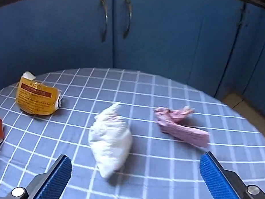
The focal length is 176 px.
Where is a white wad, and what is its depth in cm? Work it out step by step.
Location: (110, 138)
Edge pixels: (90, 148), (131, 134)
Apparent size = √((131 - 90)² + (148 - 134)²) = 43 px
Real size ≈ 4.6 cm
Depth = focal length · real size / apparent size = 176 · 4.6 / 43 = 18.8 cm
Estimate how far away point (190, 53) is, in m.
0.665
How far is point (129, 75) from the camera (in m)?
0.301
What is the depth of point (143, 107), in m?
0.247
